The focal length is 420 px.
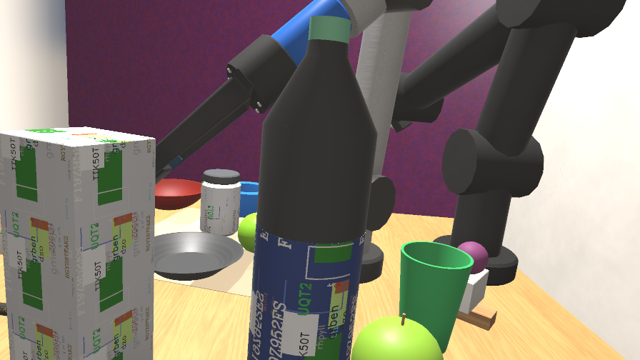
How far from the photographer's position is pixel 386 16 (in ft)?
1.785

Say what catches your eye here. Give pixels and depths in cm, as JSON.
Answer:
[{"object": "bottle", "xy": [312, 206], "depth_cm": 28.6}, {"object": "cup", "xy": [433, 286], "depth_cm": 41.0}, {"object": "jar", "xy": [220, 202], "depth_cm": 69.1}, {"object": "plate", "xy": [193, 255], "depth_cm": 61.7}]

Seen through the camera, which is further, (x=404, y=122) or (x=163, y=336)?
(x=404, y=122)

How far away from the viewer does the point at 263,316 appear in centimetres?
31.6

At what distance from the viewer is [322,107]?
0.281 meters

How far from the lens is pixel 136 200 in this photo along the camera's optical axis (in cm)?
30.6

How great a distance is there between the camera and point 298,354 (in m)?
0.310

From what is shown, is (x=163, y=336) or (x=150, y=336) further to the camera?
(x=163, y=336)

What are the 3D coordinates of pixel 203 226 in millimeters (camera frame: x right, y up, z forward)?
(-198, -78, 706)

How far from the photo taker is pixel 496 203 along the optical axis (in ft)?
2.035

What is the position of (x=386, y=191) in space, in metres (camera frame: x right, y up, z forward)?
(0.094, -0.016, 0.584)

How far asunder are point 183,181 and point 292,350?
0.682m

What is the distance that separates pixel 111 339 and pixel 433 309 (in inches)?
11.45

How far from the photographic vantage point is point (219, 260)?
60.7 centimetres

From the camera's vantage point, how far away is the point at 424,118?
873 millimetres

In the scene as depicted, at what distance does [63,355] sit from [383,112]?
0.438 m

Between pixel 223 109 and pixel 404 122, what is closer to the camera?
pixel 223 109

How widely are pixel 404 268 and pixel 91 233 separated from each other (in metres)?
0.291
